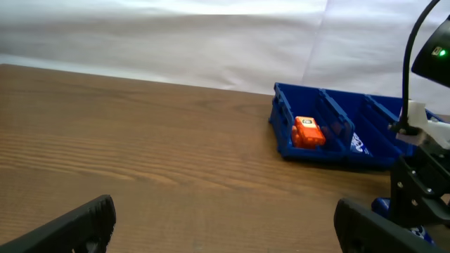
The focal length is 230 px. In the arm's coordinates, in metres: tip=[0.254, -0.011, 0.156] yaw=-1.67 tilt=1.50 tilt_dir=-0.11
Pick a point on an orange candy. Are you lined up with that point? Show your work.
Orange candy: pixel (309, 131)
Going straight down, the gripper lands: below the picture
Error right in the picture ≈ 0.152 m
Error up in the picture ≈ 0.278 m
Picture right, in the arm's axes = (cos(yaw), sin(yaw)) = (cos(-1.67), sin(-1.67)) = (-0.099, -0.995)
Picture up, in the arm's axes = (-sin(yaw), cos(yaw)) = (0.995, -0.099)
Move = error right × picture right + error up × picture up = 0.152 × (-0.099, -0.995) + 0.278 × (0.995, -0.099) = (0.262, -0.179) m
Goal = tip + move = (0.254, -0.011) + (0.262, -0.179) = (0.516, -0.190) m
Length of the move = √(0.262² + (-0.179)²) = 0.317 m
Lined up (within 0.02 m)? 0.317 ≥ 0.02, so no
